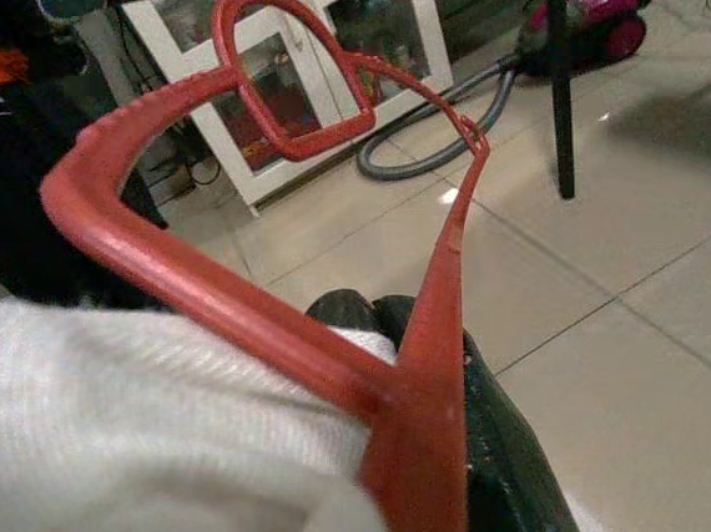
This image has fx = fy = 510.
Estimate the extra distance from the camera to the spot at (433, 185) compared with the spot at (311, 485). 122.6 cm
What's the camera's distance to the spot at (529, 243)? 102.4 cm
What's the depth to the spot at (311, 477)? 6.2 cm
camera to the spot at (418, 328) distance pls 7.3 cm
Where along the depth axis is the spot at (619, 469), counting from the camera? 70.3 cm
